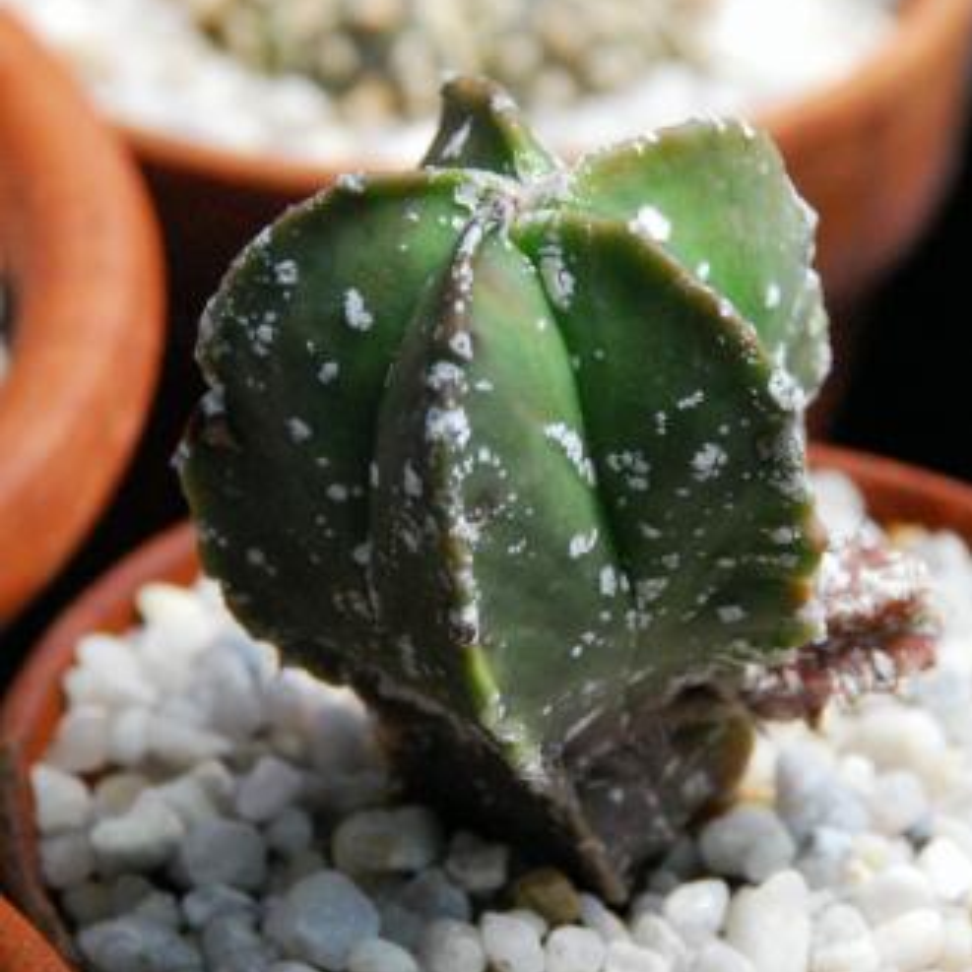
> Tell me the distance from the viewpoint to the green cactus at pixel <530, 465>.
Roughly 27.6 cm.
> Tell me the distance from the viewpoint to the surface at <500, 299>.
Roughly 27.3 cm.
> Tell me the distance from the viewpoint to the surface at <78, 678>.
Roughly 33.1 cm.
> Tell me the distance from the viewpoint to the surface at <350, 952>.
Roughly 30.5 cm.
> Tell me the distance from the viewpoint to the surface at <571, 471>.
Roughly 27.9 cm.
